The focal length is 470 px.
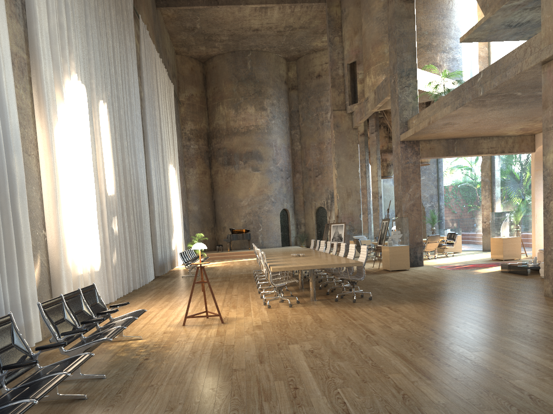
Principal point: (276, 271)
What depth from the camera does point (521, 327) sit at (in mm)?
6007

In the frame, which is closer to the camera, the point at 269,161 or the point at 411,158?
the point at 411,158

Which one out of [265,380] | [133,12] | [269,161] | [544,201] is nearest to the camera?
[265,380]

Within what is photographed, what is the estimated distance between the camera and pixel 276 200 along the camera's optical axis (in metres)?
27.9

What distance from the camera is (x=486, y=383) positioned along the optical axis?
4.08m

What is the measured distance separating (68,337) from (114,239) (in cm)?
587

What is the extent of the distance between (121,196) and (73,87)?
128 inches

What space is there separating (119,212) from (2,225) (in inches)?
220

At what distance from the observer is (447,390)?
3969 millimetres

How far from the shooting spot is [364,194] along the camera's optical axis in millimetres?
22472

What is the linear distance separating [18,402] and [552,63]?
28.3ft

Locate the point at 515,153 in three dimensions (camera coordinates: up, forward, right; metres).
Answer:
(3.67, 14.83, 7.47)

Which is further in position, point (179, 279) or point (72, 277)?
point (179, 279)

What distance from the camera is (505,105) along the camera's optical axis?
10.5 metres

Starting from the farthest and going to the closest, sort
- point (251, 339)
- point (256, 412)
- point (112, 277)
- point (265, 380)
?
point (112, 277) → point (251, 339) → point (265, 380) → point (256, 412)

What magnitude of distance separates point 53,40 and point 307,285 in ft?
23.4

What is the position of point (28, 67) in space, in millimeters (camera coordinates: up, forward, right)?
(3059, 7125, -3725)

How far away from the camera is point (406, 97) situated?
14.3 m

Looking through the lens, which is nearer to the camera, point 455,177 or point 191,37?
point 191,37

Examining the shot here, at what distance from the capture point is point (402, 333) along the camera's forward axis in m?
6.08

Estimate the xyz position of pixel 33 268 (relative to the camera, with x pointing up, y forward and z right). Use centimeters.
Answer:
(3, 644, -330)

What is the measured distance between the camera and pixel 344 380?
14.4 ft

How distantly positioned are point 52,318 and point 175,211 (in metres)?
16.1
